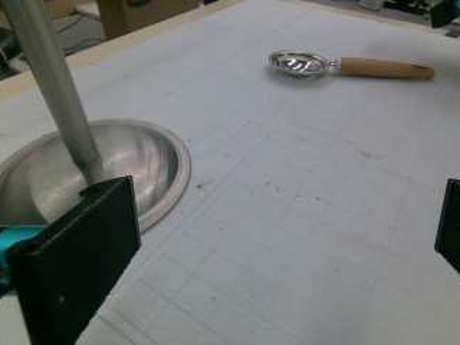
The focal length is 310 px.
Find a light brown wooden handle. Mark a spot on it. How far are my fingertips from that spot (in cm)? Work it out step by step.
Where the fingertips would meet: pixel (282, 193), depth ≈ 11.4 cm
Light brown wooden handle: pixel (355, 66), depth ≈ 37.8 cm
Ahead = object depth - fingertip depth = 37.8 - 11.4 = 26.4 cm
Right of the fingertips ≈ 11.1 cm
Down from the fingertips ≈ -13.6 cm
Distance = √(ahead² + right² + down²) = √(26.4² + 11.1² + (-13.6)²) = 31.7 cm
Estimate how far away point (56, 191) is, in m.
0.220
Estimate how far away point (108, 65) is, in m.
0.380
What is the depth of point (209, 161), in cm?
26.0
